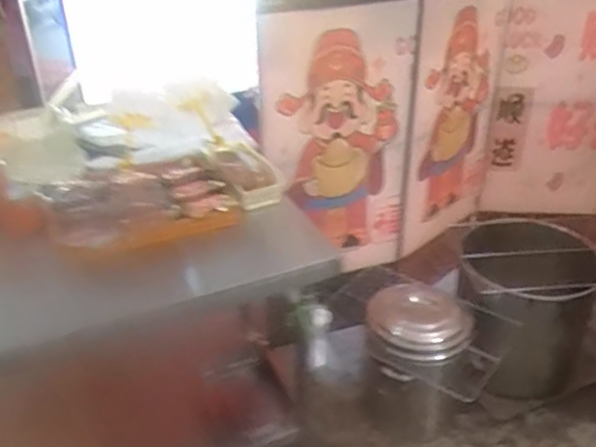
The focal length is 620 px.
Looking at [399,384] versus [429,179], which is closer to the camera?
[399,384]

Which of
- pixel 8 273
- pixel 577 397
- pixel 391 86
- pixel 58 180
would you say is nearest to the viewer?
pixel 8 273

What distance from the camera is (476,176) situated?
2.35m

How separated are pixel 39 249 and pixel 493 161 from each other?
1.63 m

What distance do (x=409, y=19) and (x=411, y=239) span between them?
3.121 feet

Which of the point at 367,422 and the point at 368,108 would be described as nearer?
the point at 368,108

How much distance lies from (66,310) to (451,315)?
3.534ft

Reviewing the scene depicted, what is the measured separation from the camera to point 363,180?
6.641 feet

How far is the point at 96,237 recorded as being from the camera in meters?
1.48

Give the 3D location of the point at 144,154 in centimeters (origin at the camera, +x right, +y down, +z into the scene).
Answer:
(-45.2, -20.2, 182.4)

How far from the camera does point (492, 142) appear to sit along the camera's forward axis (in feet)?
7.47

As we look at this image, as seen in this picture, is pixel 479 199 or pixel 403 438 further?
pixel 479 199

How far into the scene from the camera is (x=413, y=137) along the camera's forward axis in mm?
2138

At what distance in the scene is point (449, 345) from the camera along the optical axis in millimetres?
1831

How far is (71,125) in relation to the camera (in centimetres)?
190.8

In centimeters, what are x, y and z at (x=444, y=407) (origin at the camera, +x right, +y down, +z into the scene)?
(50.1, 62.9, 210.5)

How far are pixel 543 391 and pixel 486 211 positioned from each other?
2.322 ft

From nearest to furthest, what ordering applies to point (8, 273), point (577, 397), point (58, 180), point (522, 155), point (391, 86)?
point (8, 273) < point (58, 180) < point (391, 86) < point (577, 397) < point (522, 155)

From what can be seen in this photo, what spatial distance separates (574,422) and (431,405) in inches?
18.58

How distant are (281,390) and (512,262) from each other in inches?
37.69

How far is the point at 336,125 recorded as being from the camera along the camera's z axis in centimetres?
183.4

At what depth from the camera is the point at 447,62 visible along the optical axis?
1.97 meters

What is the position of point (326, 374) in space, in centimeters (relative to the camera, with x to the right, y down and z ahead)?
(9.3, 50.1, 205.7)
